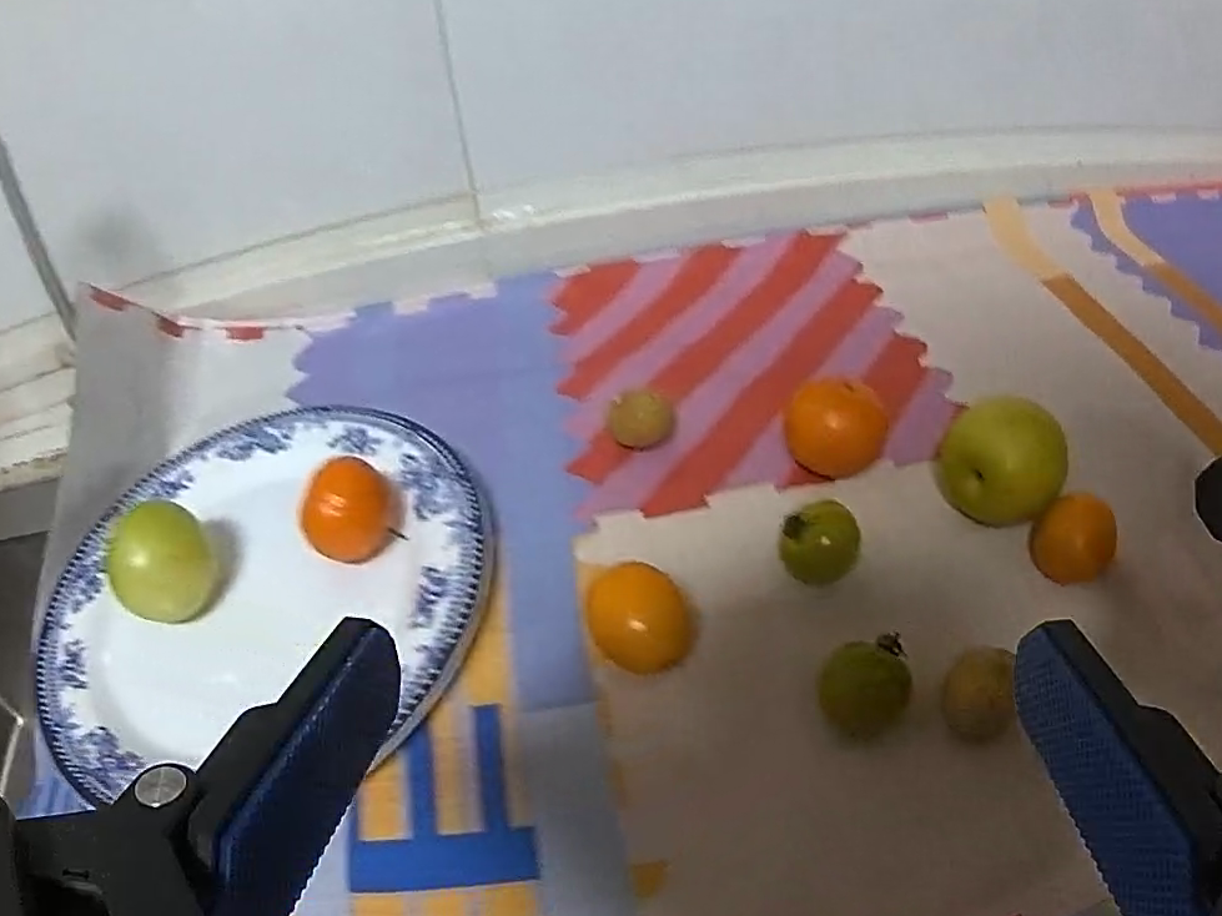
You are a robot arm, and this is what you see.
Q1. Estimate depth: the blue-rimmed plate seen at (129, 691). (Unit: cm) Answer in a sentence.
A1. Along the camera's viewing axis, the blue-rimmed plate seen at (129, 691) is 22.8 centimeters out.

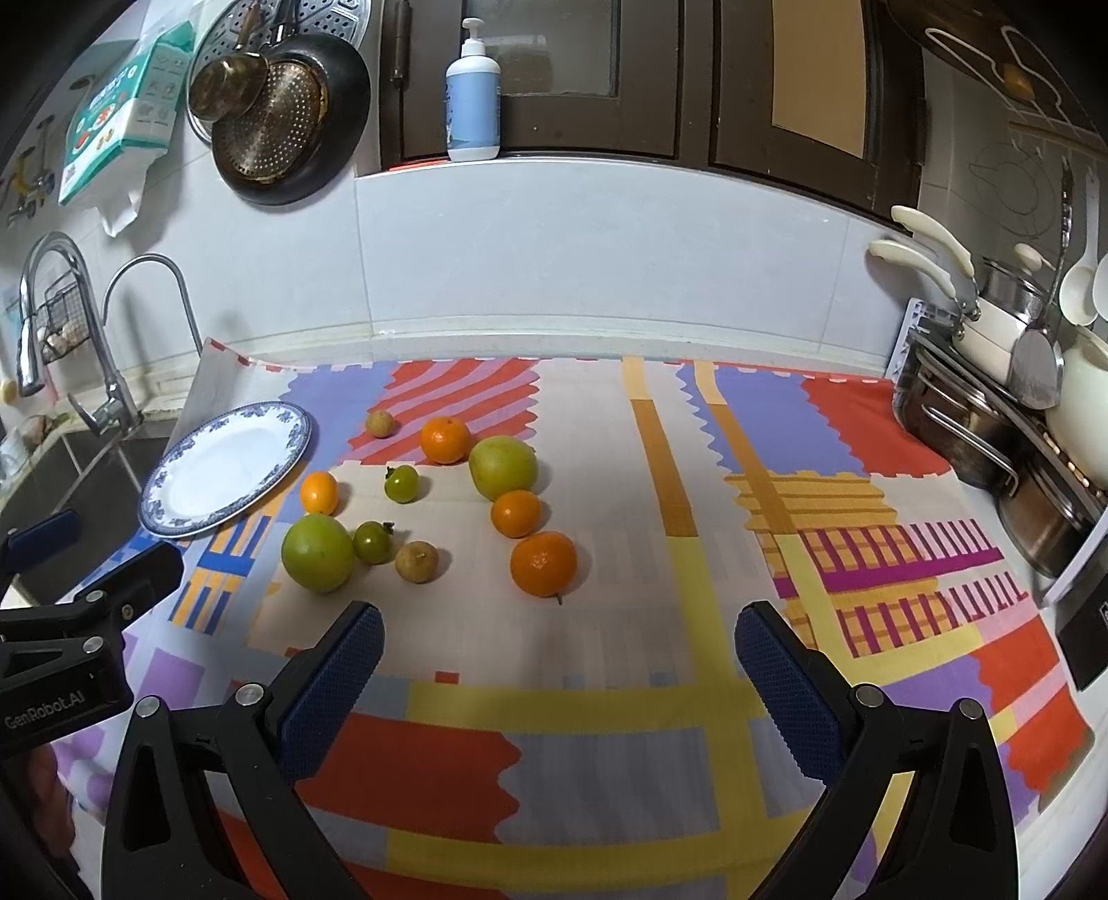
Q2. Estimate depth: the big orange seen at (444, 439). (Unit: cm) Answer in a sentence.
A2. Along the camera's viewing axis, the big orange seen at (444, 439) is 33.9 centimeters out.

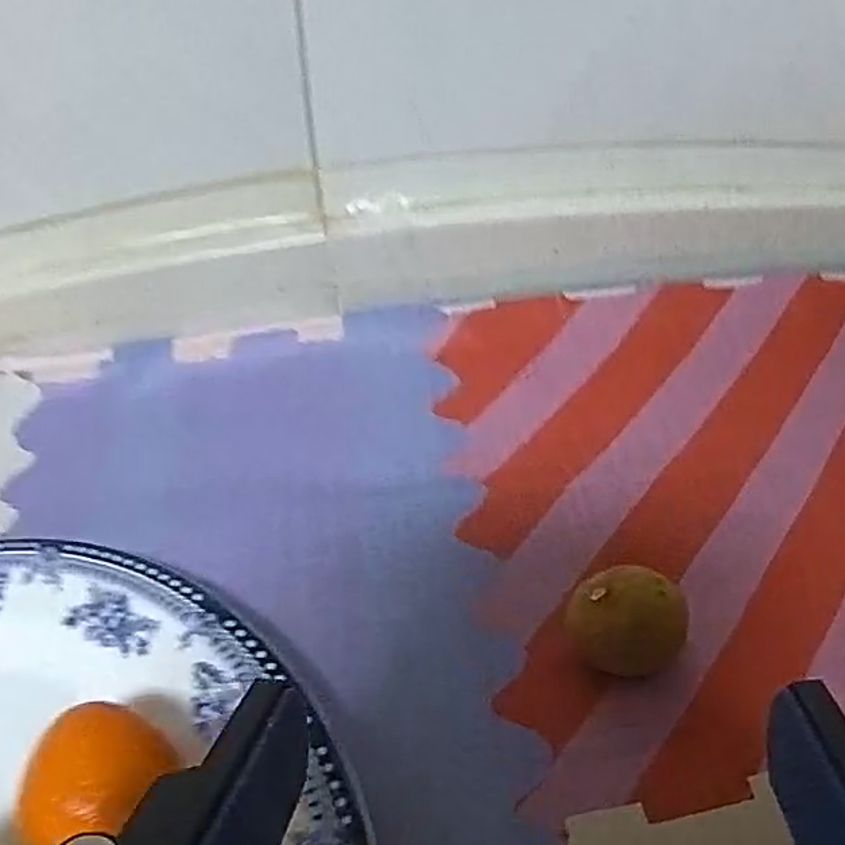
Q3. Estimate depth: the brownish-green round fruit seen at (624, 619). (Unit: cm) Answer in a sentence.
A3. Along the camera's viewing axis, the brownish-green round fruit seen at (624, 619) is 19.0 centimeters out.

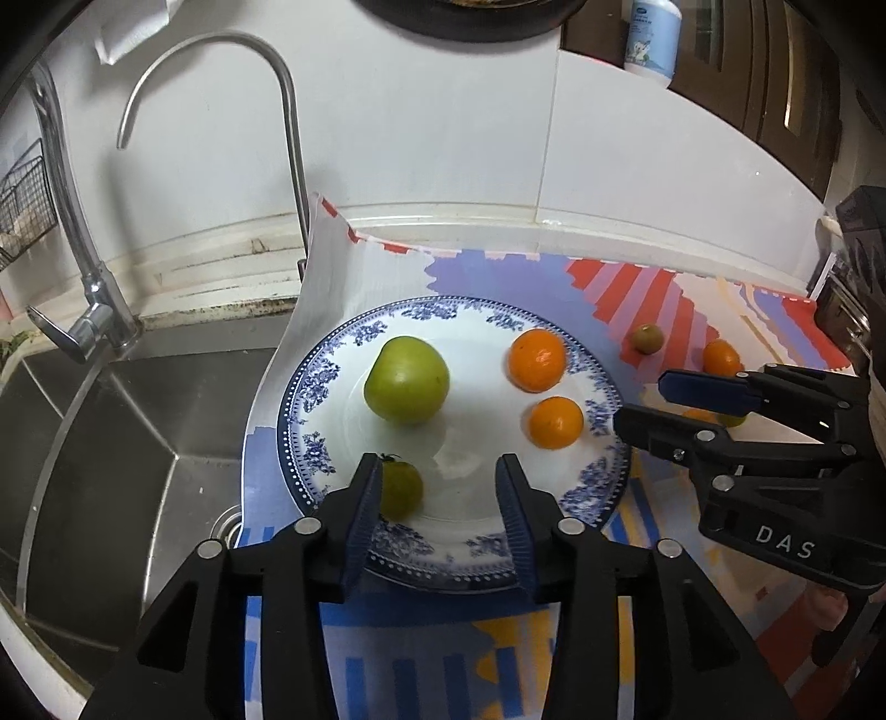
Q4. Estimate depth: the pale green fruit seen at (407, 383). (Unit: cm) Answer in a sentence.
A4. Along the camera's viewing axis, the pale green fruit seen at (407, 383) is 17.7 centimeters out.

